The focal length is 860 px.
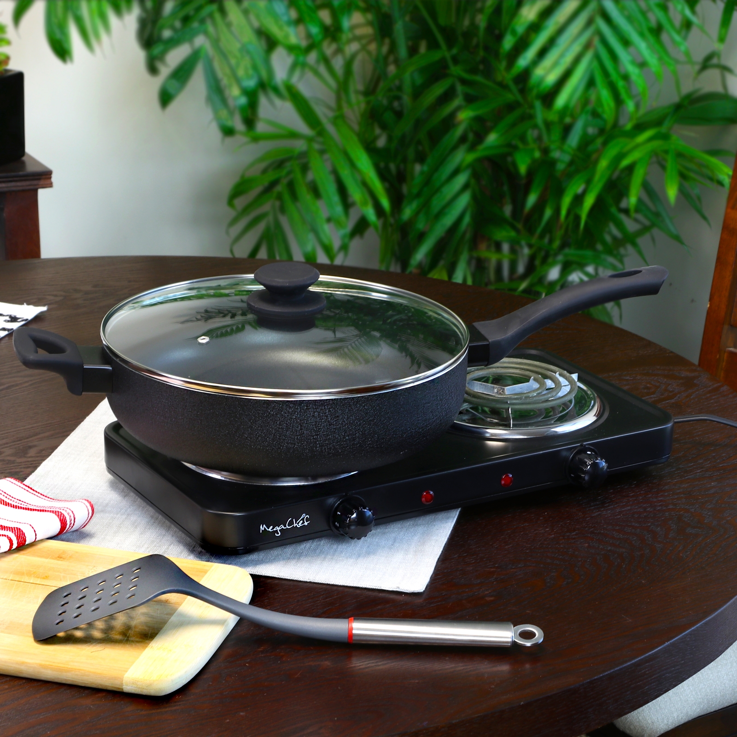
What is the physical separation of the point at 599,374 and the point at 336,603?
0.56m

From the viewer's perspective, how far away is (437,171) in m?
2.31

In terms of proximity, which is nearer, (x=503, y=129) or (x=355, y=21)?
(x=503, y=129)

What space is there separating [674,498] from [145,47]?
94.3 inches

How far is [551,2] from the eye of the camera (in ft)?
6.86

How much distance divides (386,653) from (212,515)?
0.54ft

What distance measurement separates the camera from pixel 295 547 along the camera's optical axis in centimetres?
68

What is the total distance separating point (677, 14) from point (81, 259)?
2.04m

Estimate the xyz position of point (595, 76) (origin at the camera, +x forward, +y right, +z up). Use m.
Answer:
(2.01, 0.53, 0.69)

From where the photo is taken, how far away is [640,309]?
2.82 meters

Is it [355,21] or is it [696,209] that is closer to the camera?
[696,209]

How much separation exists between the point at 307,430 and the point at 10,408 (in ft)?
1.54

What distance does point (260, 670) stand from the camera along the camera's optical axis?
545 millimetres

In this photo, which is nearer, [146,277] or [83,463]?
[83,463]

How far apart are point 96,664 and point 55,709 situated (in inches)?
1.3

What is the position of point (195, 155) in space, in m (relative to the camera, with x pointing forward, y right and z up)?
(2.90, -0.58, 0.72)

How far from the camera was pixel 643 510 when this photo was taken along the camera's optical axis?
748 millimetres

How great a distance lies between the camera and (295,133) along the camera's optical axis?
7.89 feet

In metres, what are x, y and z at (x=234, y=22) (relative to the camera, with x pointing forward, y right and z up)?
(2.18, -0.34, 0.88)

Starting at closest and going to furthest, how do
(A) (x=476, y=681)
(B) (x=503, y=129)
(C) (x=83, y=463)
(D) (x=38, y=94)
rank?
(A) (x=476, y=681), (C) (x=83, y=463), (B) (x=503, y=129), (D) (x=38, y=94)

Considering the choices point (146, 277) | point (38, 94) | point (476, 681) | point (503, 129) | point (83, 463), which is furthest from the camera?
point (38, 94)

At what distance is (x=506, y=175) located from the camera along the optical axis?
2545 mm

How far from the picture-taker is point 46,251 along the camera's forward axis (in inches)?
111
